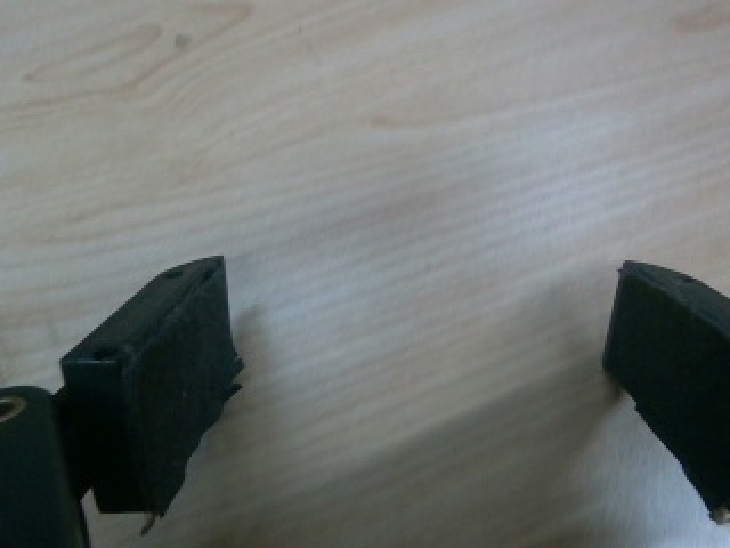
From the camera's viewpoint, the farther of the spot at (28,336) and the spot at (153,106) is the spot at (153,106).
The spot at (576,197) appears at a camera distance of 11.5 cm.
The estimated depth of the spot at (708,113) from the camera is 12.2 cm.
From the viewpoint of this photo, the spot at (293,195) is 11.7 cm away.
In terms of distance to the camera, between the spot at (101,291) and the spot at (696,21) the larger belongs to the spot at (696,21).
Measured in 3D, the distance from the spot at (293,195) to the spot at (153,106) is 4.6 cm.
